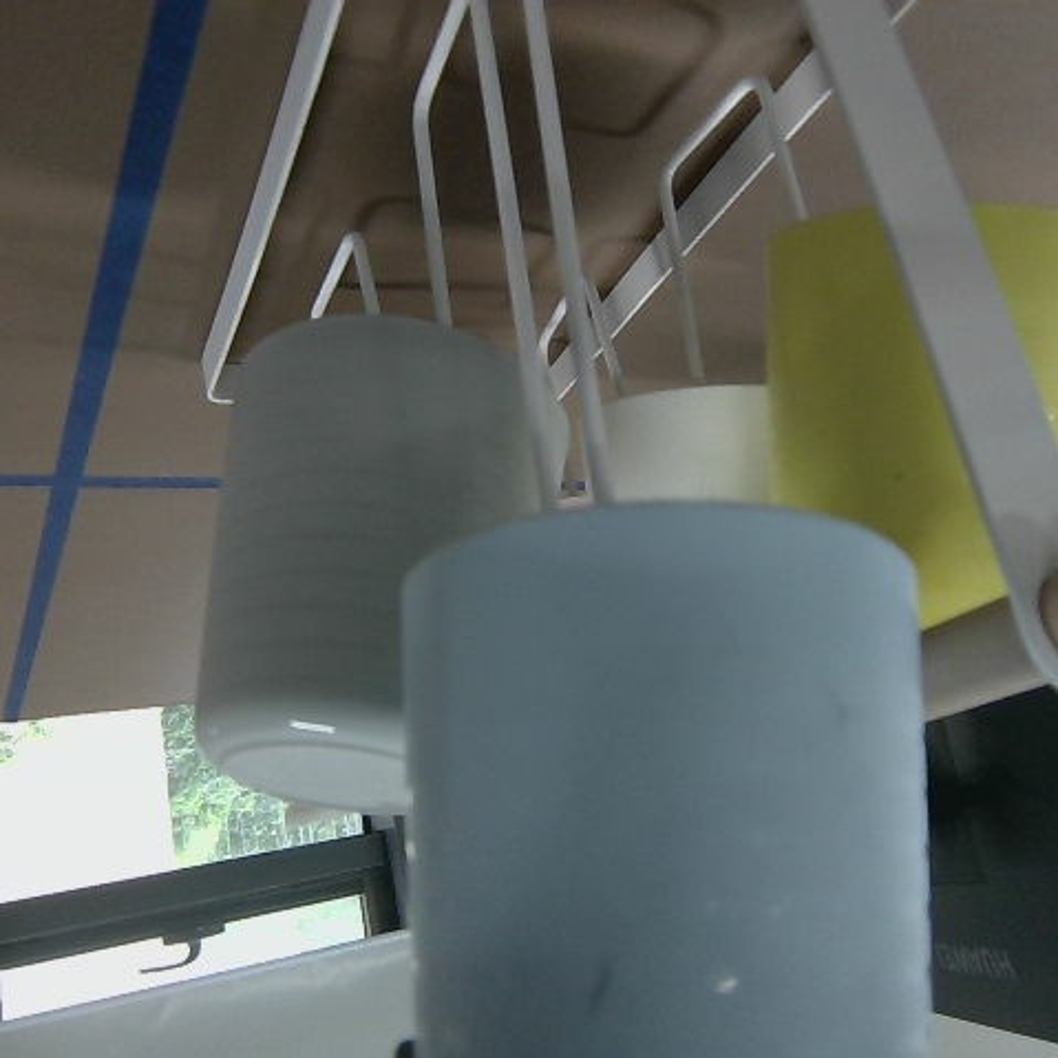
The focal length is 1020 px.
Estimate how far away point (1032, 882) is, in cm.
61.0
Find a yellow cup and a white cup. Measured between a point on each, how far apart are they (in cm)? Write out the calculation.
Yellow cup: pixel (862, 436), depth: about 19.3 cm
White cup: pixel (661, 696), depth: about 10.3 cm
Gap in the image plane: about 5.8 cm
Depth gap = 19.3 - 10.3 = 9.0 cm
Straight-line distance = sqrt(gap in the image plane^2 + depth gap^2) = sqrt(5.8^2 + 9.0^2) = 10.7 cm
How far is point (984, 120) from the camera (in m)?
0.312
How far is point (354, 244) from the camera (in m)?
0.278
